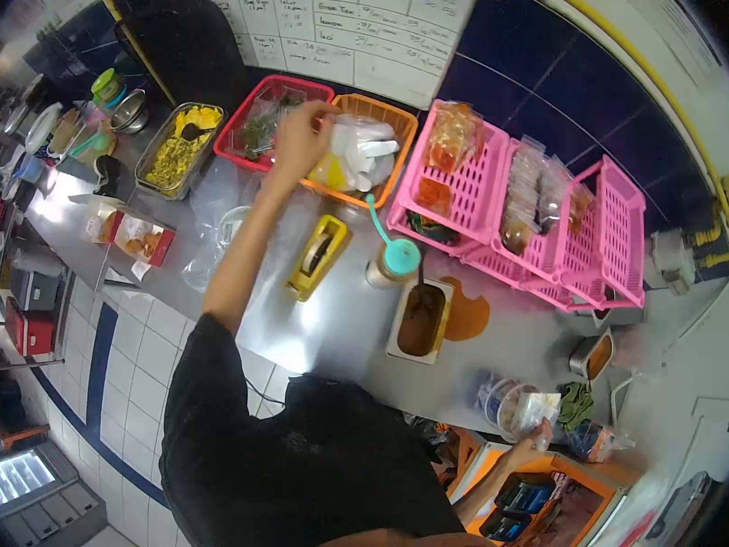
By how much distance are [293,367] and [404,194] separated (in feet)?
1.54

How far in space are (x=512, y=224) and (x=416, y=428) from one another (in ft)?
3.42

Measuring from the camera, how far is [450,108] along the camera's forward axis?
53.2 cm

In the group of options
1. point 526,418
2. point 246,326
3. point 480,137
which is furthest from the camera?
point 246,326

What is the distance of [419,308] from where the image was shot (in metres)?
0.63

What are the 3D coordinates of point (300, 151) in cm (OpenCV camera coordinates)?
(-8.2, -16.1, 33.8)

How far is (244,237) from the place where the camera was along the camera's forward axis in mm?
339

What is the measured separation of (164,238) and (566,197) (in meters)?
1.03

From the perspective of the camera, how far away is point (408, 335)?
25.33 inches

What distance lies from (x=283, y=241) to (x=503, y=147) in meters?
0.57

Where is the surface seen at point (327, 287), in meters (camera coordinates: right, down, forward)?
(-0.085, 0.033, 0.652)

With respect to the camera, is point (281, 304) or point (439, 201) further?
point (281, 304)

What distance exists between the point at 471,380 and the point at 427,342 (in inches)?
7.76

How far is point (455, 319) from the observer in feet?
2.22

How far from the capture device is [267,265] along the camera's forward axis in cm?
64.1

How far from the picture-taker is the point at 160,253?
60.2 cm

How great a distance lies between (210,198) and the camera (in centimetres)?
65.5

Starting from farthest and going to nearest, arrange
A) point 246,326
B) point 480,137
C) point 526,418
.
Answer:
point 246,326 → point 480,137 → point 526,418

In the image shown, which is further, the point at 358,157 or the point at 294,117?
the point at 358,157

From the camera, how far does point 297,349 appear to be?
649 millimetres

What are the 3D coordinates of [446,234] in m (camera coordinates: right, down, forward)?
(0.207, -0.097, 0.686)

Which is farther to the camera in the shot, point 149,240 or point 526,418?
point 149,240

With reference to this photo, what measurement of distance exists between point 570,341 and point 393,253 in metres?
0.80
